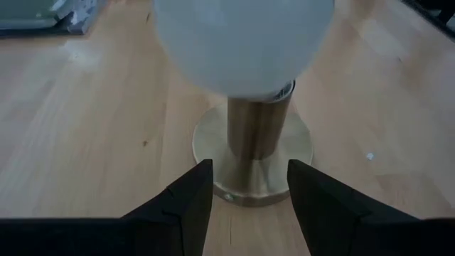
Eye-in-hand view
Distance from the end of the fingers to the lightbulb at pixel (241, 43), please. A rough figure will do.
6cm
